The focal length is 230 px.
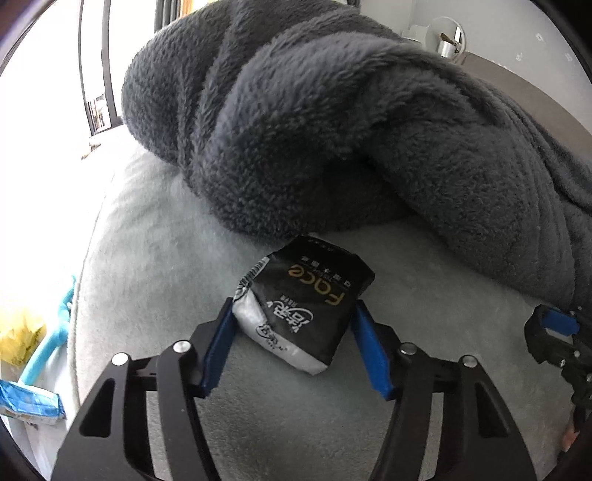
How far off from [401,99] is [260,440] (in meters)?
0.158

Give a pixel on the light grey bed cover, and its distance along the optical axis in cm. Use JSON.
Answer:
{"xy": [155, 259], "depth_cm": 13.0}

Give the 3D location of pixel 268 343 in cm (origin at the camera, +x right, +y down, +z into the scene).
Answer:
(-1.1, 4.3, 9.3)

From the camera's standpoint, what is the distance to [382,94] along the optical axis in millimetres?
72

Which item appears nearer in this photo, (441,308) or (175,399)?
(175,399)

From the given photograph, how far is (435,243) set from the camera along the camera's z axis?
0.176 meters

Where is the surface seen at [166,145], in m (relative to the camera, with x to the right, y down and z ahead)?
(-0.111, -0.087, 0.160)

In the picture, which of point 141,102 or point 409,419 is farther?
point 141,102

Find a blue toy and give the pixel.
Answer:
[48,352]

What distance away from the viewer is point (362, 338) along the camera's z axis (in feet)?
0.307

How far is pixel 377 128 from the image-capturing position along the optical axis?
89 millimetres

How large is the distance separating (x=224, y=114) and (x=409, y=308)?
15.3 cm

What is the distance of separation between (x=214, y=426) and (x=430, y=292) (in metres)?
0.156

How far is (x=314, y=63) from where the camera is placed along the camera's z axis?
0.068 m

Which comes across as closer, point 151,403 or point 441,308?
point 151,403

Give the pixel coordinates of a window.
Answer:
(96, 74)

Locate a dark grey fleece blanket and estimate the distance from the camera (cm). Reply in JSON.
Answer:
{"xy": [333, 130], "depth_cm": 8.6}

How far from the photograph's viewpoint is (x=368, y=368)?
8.1 centimetres

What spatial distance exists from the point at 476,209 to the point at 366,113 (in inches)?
3.54

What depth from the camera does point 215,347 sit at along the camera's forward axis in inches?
3.03

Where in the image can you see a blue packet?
(30, 403)

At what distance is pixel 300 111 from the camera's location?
78 mm
